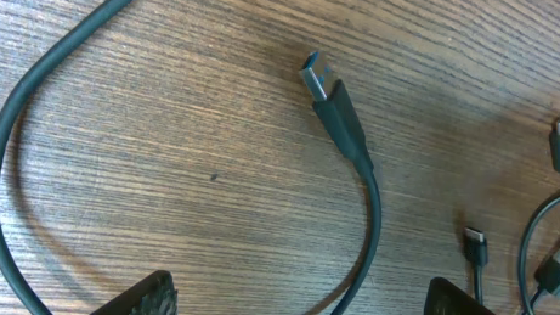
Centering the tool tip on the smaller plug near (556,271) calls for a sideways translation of 139 mm right.
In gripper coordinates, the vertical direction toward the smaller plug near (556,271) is down.
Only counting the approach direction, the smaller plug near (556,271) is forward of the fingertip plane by 94 mm.
